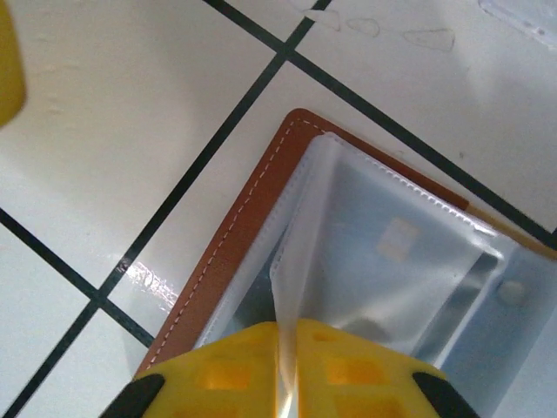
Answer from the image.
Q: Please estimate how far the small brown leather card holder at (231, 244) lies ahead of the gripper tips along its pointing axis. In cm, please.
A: 2.3
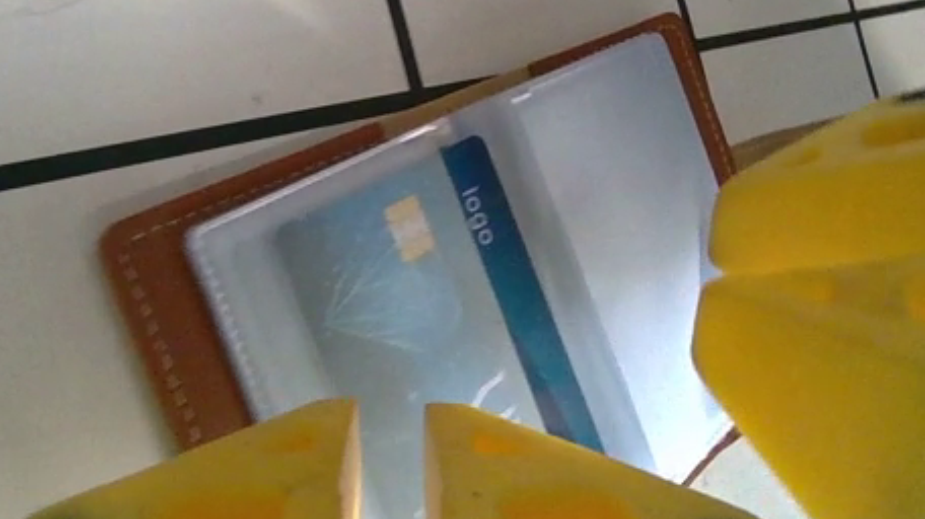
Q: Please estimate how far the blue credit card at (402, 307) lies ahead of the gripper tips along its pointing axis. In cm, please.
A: 4.8
